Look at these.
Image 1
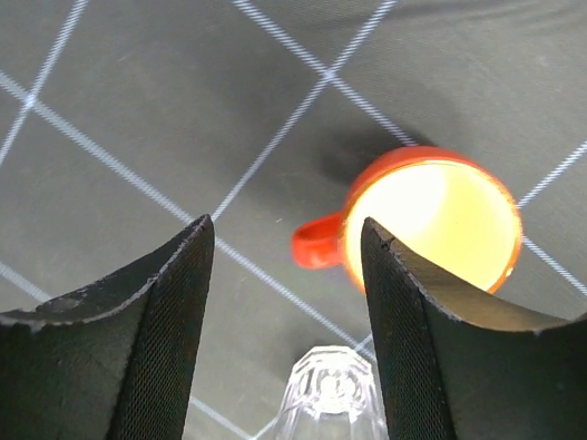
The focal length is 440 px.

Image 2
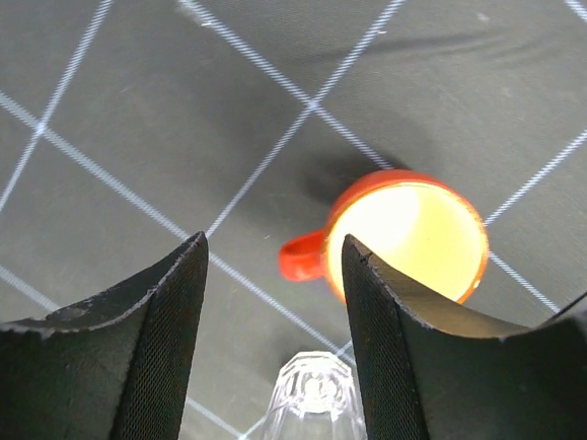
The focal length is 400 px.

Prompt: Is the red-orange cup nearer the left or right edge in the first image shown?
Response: Right

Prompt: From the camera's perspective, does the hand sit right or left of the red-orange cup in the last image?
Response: Left

